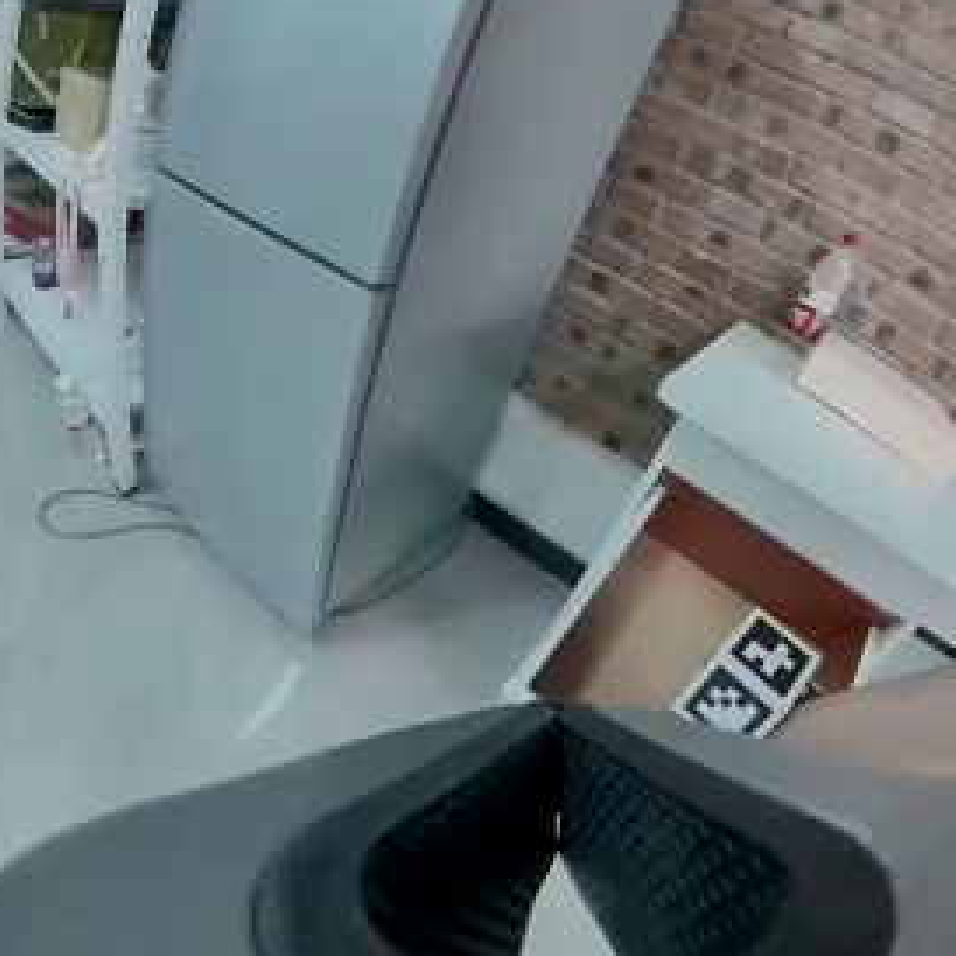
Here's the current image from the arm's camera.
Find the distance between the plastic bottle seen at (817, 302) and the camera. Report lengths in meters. 0.827
